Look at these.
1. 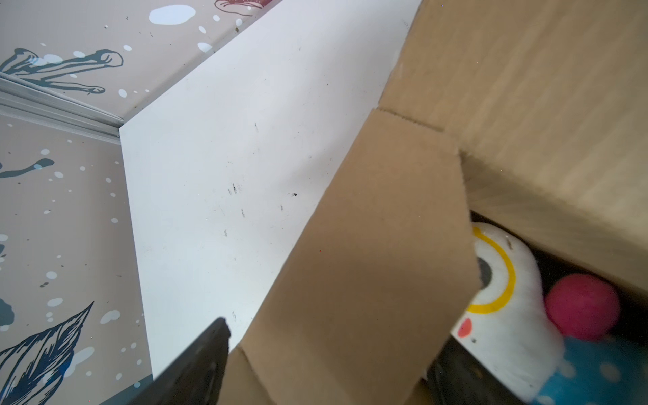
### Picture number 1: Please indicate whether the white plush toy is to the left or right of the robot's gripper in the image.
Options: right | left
right

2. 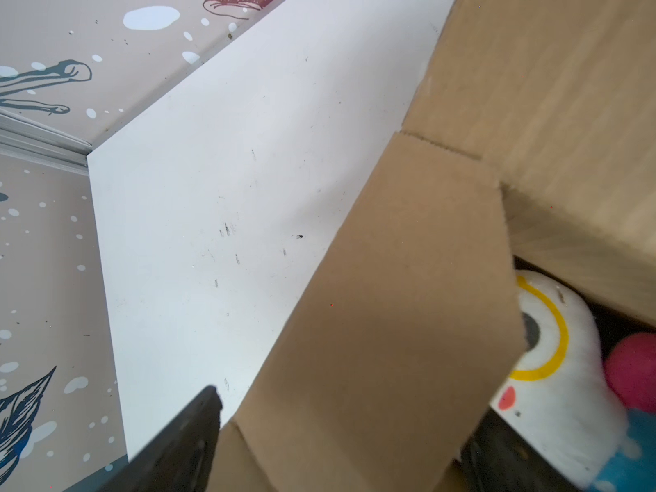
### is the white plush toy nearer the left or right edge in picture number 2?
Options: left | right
right

